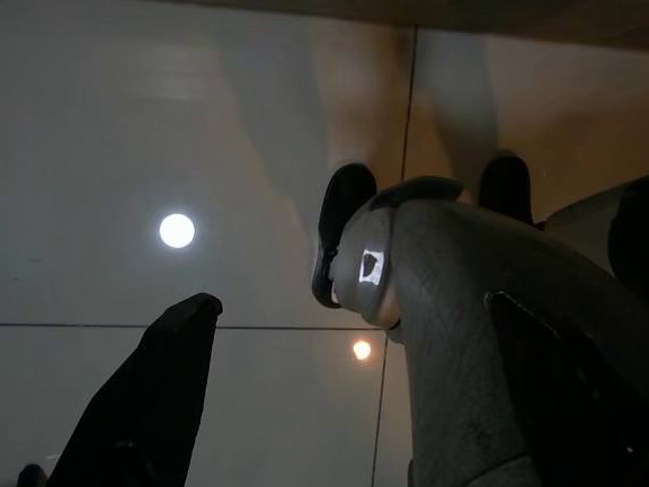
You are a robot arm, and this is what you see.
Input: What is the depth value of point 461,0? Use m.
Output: roughly 0.473 meters
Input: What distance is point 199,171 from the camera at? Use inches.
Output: roughly 22.7 inches
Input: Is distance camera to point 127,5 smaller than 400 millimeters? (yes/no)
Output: no
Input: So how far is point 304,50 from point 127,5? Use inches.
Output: roughly 8.2 inches
